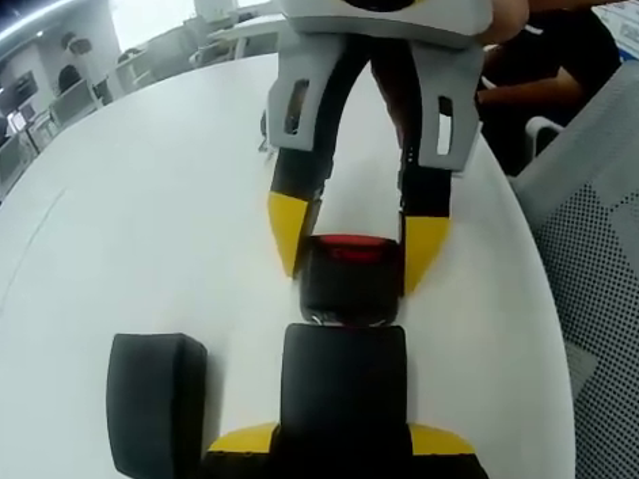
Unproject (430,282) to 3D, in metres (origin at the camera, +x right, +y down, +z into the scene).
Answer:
(0.065, 0.024, 0.159)

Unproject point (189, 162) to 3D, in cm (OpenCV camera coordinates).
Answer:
(-13.2, -8.3, 26.7)

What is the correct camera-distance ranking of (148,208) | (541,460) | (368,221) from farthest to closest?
1. (148,208)
2. (368,221)
3. (541,460)

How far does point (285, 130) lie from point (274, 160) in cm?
11.6

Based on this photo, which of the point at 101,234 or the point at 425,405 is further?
the point at 101,234

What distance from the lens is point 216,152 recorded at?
0.27 meters

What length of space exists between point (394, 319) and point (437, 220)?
0.171 feet

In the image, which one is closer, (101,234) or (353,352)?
(353,352)

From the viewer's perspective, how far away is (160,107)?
1.386ft

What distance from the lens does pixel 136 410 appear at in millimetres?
96

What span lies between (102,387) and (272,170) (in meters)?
0.21

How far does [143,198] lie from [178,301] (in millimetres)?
138

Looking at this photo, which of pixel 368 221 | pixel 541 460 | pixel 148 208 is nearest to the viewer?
pixel 541 460

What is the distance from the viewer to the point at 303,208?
142mm

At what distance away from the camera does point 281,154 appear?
0.455ft

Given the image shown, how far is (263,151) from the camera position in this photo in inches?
10.27

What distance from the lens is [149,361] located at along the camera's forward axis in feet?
0.36

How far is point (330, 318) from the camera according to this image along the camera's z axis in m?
0.13

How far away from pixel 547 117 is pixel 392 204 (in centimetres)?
67.8

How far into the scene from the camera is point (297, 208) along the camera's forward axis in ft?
0.47

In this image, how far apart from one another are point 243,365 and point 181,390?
3.8 cm

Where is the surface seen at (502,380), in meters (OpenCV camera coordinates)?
(0.098, 0.071, 0.117)

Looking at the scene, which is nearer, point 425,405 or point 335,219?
point 425,405
